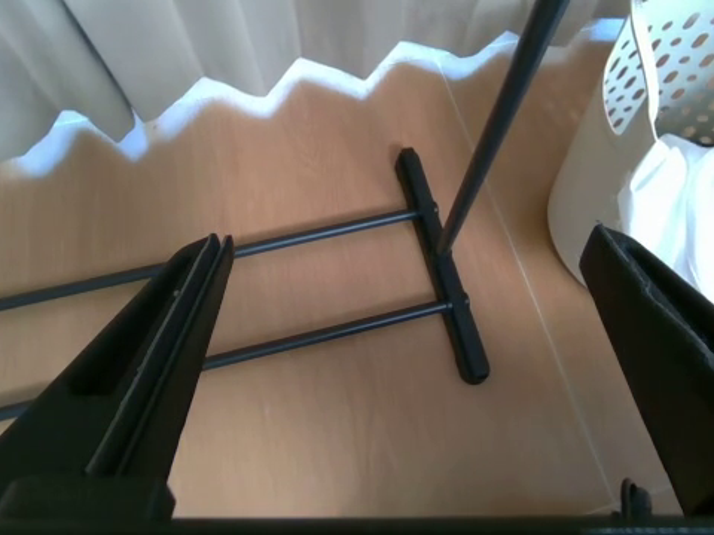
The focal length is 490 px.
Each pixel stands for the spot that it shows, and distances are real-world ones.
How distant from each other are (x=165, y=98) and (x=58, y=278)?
343 mm

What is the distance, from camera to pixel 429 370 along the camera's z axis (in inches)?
28.99

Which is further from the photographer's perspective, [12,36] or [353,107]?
[353,107]

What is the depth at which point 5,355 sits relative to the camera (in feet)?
2.424

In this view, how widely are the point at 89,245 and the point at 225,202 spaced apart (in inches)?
8.87

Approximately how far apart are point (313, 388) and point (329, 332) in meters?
0.086

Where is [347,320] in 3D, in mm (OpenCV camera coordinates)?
(-14, 80, 765)

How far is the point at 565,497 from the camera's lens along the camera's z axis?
0.673 metres

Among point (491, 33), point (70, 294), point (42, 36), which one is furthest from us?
point (491, 33)

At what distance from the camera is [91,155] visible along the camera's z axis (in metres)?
0.875

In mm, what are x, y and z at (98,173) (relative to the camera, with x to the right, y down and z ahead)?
(-446, -165, 861)

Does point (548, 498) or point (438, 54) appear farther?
point (438, 54)

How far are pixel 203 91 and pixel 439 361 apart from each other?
0.645 m

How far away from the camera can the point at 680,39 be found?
65.7cm

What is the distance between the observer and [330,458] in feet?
2.258

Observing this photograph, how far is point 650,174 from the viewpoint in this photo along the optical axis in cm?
47.2

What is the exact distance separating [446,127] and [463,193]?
1.212 ft

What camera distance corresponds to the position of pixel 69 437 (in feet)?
0.389

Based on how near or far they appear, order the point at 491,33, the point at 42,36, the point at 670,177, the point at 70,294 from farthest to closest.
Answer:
the point at 491,33 > the point at 70,294 > the point at 42,36 > the point at 670,177

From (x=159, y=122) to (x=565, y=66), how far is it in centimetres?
79.4

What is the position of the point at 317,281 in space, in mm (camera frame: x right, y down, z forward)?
(-62, 21, 788)

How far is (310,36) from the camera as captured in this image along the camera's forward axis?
0.858 m

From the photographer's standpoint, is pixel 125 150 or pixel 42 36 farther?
pixel 125 150
